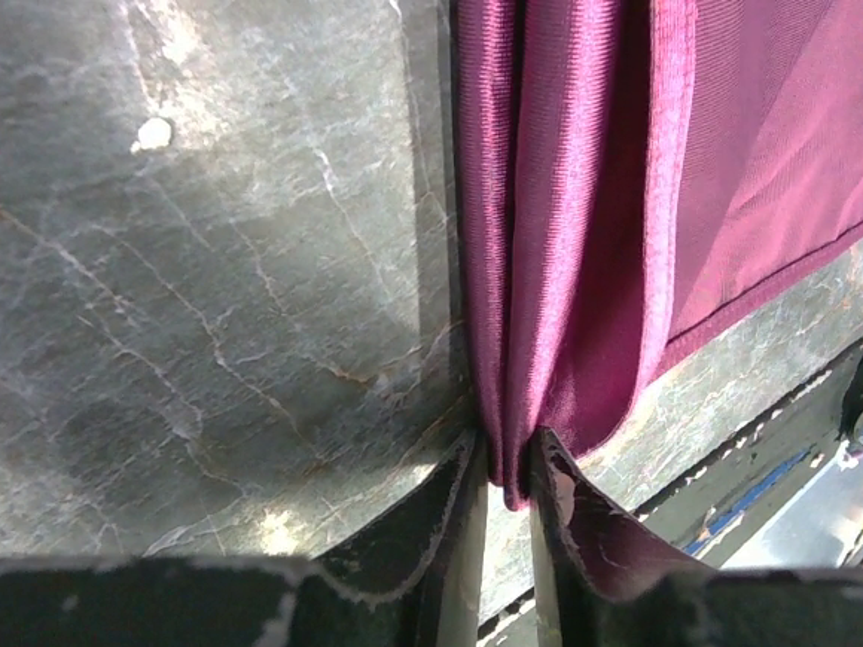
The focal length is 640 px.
Along the gripper's pointing direction, the cloth at (692, 88) lies ahead of the fingertips by 45 mm.
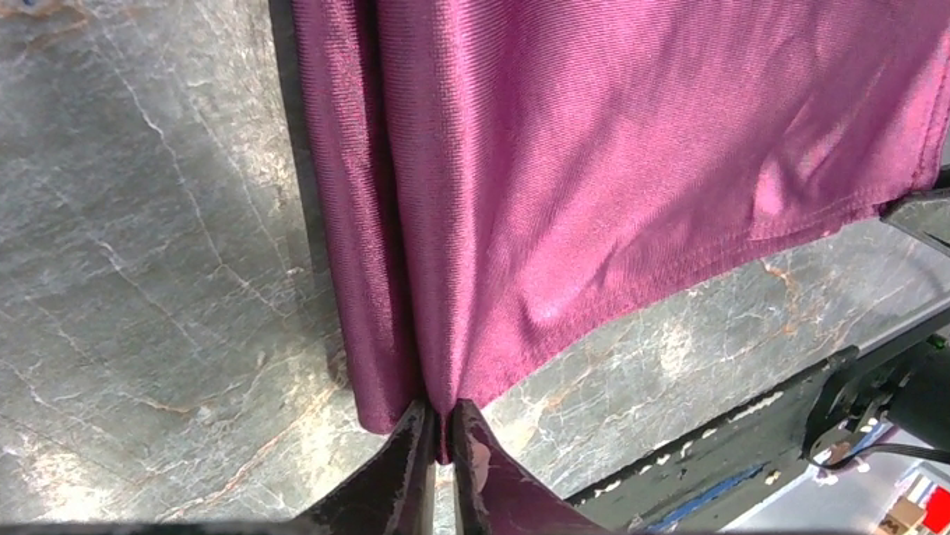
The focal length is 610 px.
Along the gripper's pointing direction, the cloth at (581, 150) lies ahead of the fingertips by 53 mm.
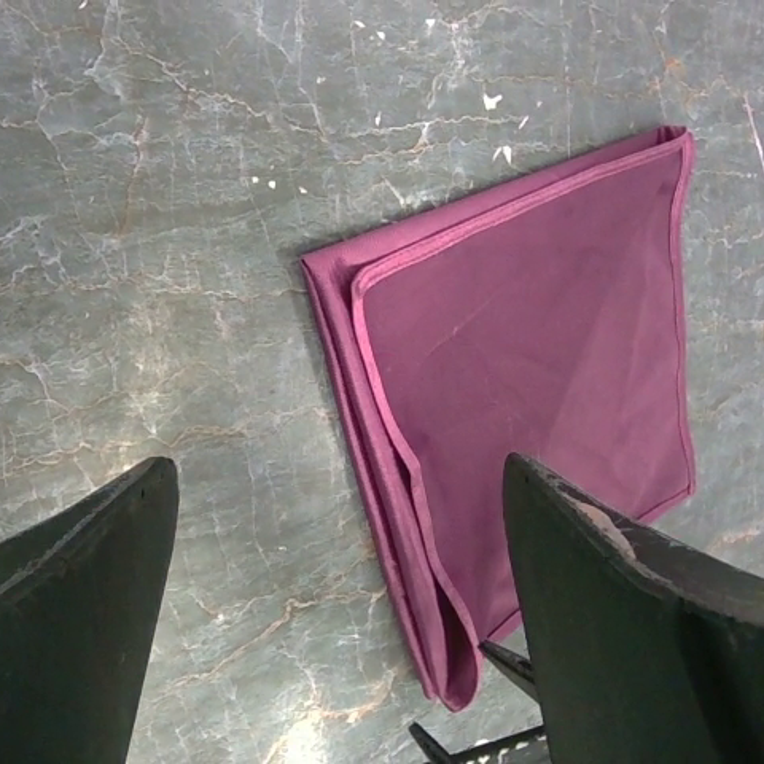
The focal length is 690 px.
Along the gripper's pointing direction, the cloth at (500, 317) lies ahead of the fingertips by 159 mm.
